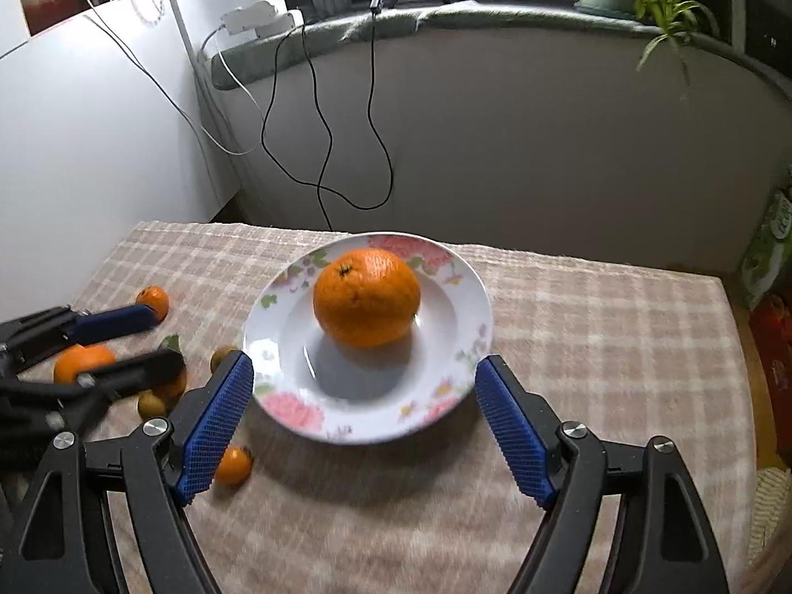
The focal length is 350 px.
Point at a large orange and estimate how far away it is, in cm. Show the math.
Location: (366, 295)
Opposite edges: (313, 298), (420, 298)
Size in pixels = 420 − 313 = 107 px
Physical size ≈ 7.2 cm
Depth = focal length × physical size / size in pixels = 350 × 7.2 / 107 = 23.6 cm
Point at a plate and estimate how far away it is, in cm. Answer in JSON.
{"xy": [332, 392], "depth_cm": 23.0}
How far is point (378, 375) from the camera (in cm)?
23.6
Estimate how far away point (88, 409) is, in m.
0.094
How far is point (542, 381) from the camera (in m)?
0.208
